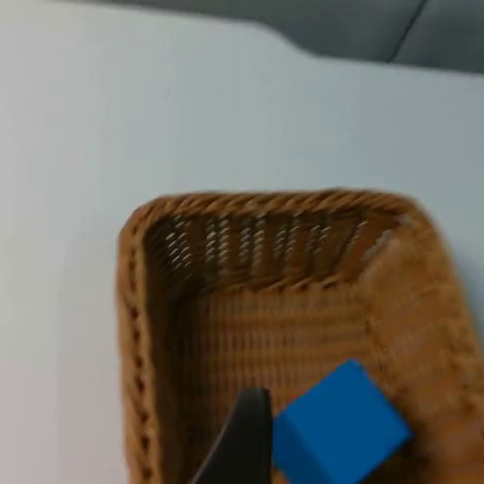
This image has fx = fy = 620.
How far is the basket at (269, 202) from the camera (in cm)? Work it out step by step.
Real size ≈ 20.2 cm
Opposite edges: (119, 336), (476, 336)
Size in the image = 476 - 119 = 357 px
Distance from the camera = focal length · real size / size in the image = 620 · 20.2 / 357 = 35.1 cm
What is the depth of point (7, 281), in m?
0.386
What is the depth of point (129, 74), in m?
0.490
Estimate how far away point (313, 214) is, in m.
0.383
